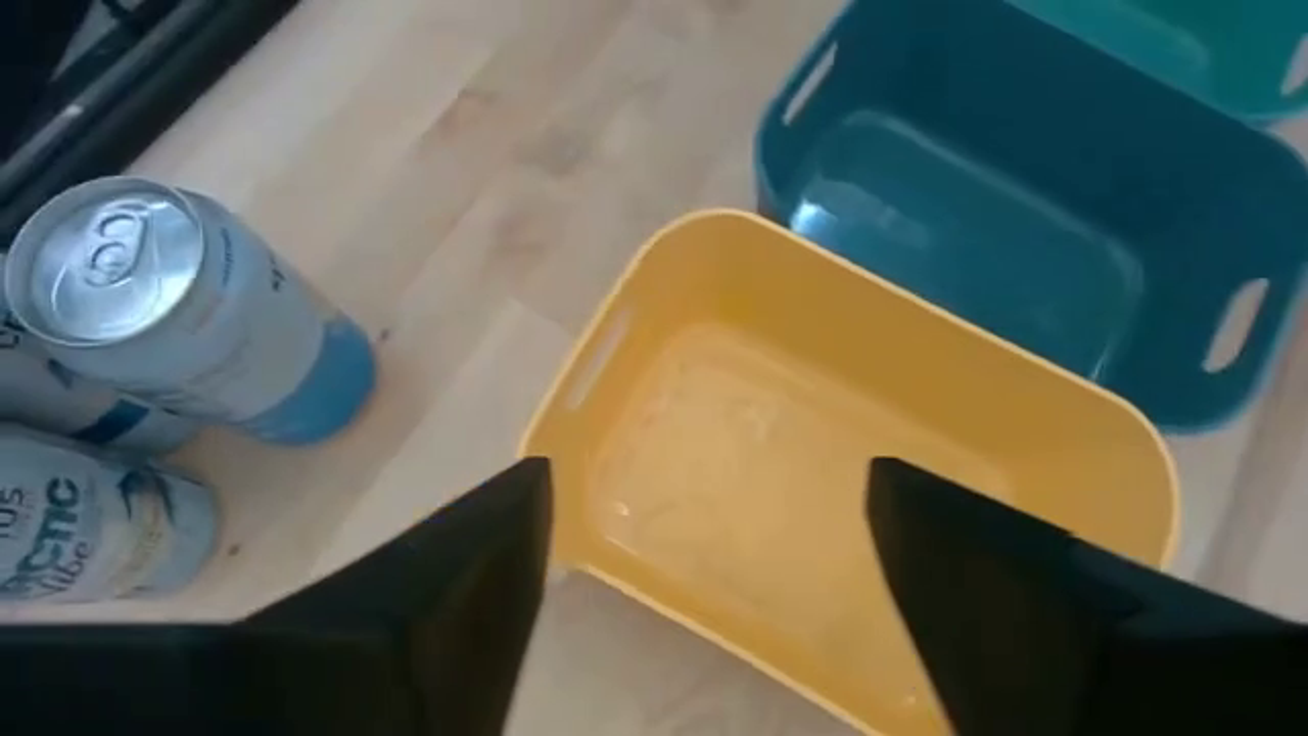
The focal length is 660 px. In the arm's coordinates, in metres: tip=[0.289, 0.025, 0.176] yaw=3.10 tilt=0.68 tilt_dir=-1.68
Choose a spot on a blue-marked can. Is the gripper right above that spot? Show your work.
Blue-marked can: pixel (66, 405)
Going straight down, the gripper lands at: (661, 557)
Gap right in the picture ~ -0.211 m
Gap up in the picture ~ 0.047 m
Picture right, in the arm's axes = (cos(yaw), sin(yaw)) = (cos(3.10), sin(3.10)) = (-0.999, 0.042)
Picture up, in the arm's axes = (-sin(yaw), cos(yaw)) = (-0.042, -0.999)
Move = gap right * picture right + gap up * picture up = -0.211 * (-0.999, 0.042) + 0.047 * (-0.042, -0.999) = (0.209, -0.056) m
New position = tip + move = (0.289, 0.025) + (0.209, -0.056) = (0.498, -0.031) m
Distance to move = sqrt(0.209**2 + (-0.056)**2) = 0.216 m
Lined up (within 0.02 m)? 0.216 >= 0.02, so no
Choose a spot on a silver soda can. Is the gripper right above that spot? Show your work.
Silver soda can: pixel (152, 289)
Going straight down, the gripper lands at: (661, 557)
Gap right in the picture ~ -0.151 m
Gap up in the picture ~ 0.067 m
Picture right, in the arm's axes = (cos(yaw), sin(yaw)) = (cos(3.10), sin(3.10)) = (-0.999, 0.042)
Picture up, in the arm's axes = (-sin(yaw), cos(yaw)) = (-0.042, -0.999)
Move = gap right * picture right + gap up * picture up = -0.151 * (-0.999, 0.042) + 0.067 * (-0.042, -0.999) = (0.148, -0.073) m
New position = tip + move = (0.289, 0.025) + (0.148, -0.073) = (0.437, -0.048) m
Distance to move = sqrt(0.148**2 + (-0.073)**2) = 0.165 m
Lined up (within 0.02 m)? 0.165 >= 0.02, so no
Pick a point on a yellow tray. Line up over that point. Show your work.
Yellow tray: pixel (765, 369)
Going straight down, the gripper lands at: (661, 557)
Gap right in the picture ~ 0.050 m
Gap up in the picture ~ 0.085 m
Picture right, in the arm's axes = (cos(yaw), sin(yaw)) = (cos(3.10), sin(3.10)) = (-0.999, 0.042)
Picture up, in the arm's axes = (-sin(yaw), cos(yaw)) = (-0.042, -0.999)
Move = gap right * picture right + gap up * picture up = 0.050 * (-0.999, 0.042) + 0.085 * (-0.042, -0.999) = (-0.054, -0.083) m
New position = tip + move = (0.289, 0.025) + (-0.054, -0.083) = (0.235, -0.058) m
Distance to move = sqrt((-0.054)**2 + (-0.083)**2) = 0.099 m
Lined up before the move (within 0.02 m)? 0.099 >= 0.02, so no
